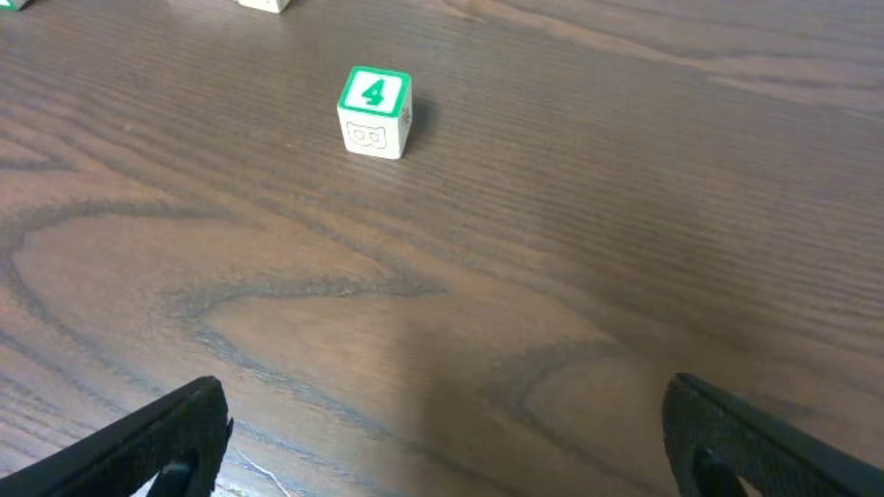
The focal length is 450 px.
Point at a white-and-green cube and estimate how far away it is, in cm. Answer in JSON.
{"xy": [376, 97], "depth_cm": 21.0}
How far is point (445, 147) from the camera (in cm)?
23.6
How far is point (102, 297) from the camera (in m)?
0.19
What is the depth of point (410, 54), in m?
0.27
